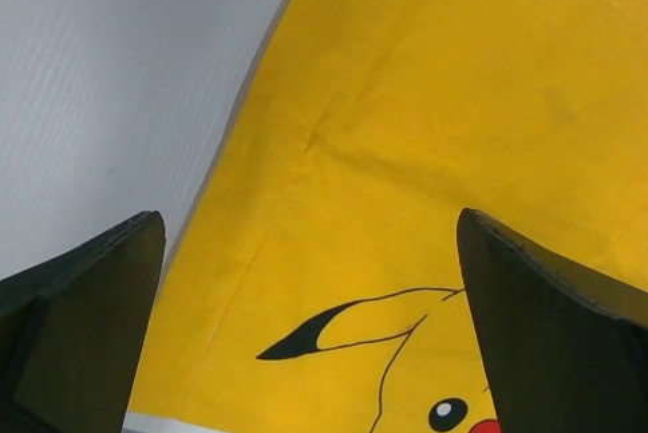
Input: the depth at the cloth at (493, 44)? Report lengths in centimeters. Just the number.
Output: 29.2
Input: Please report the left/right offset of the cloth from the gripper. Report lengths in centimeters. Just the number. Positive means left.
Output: -10.3
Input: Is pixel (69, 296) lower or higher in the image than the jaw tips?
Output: lower
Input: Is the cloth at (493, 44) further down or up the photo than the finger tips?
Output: up
